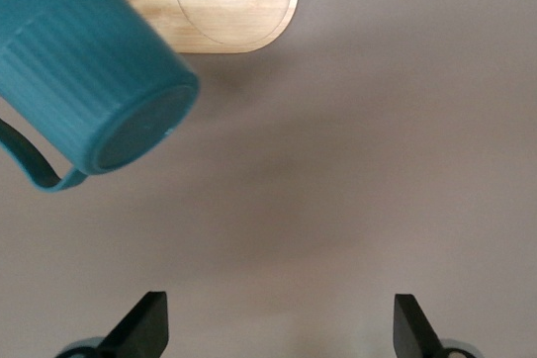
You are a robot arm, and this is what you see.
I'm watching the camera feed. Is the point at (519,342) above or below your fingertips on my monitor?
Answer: The point at (519,342) appears below the fingertips in the shot.
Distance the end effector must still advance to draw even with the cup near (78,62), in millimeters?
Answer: 12 mm forward.
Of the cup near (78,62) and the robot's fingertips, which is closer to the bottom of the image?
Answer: The robot's fingertips are nearer the bottom of the image than the cup near (78,62).
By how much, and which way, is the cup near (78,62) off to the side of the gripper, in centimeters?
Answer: Roughly 9.0 cm left for the cup near (78,62).
